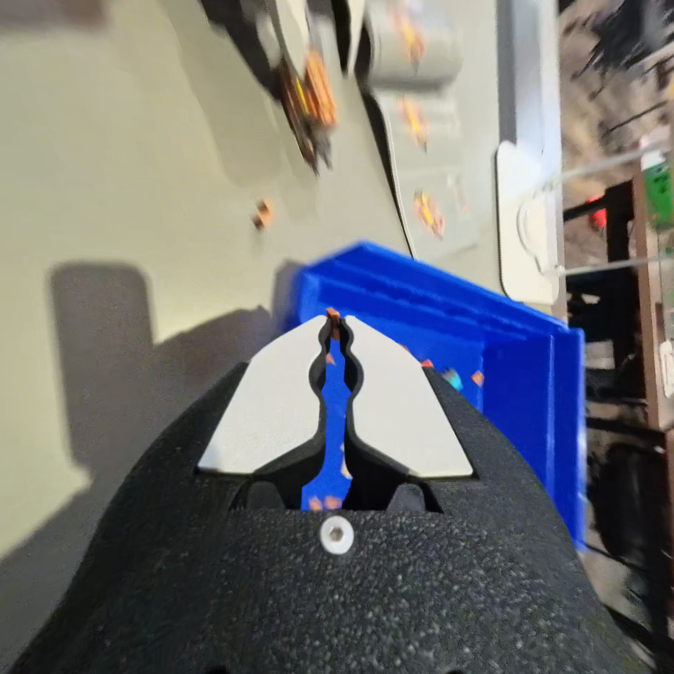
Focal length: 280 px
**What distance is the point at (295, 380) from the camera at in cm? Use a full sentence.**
Measured from the camera, the point at (295, 380) is 8.9 cm away.

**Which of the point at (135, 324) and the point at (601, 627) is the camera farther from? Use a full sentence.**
Checking the point at (135, 324) against the point at (601, 627), the farther from the camera turns out to be the point at (135, 324).

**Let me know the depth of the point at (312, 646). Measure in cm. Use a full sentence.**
The point at (312, 646) has a depth from the camera of 3.9 cm.

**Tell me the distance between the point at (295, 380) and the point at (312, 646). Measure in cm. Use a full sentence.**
From the point at (295, 380) to the point at (312, 646) it is 5.9 cm.

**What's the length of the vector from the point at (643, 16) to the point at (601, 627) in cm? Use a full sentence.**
The distance of the point at (643, 16) from the point at (601, 627) is about 397.7 cm.

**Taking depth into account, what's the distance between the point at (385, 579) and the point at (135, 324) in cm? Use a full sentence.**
The direct distance between the point at (385, 579) and the point at (135, 324) works out to 20.6 cm.

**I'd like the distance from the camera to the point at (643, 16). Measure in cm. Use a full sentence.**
The camera's distance to the point at (643, 16) comes out to 214.7 cm.

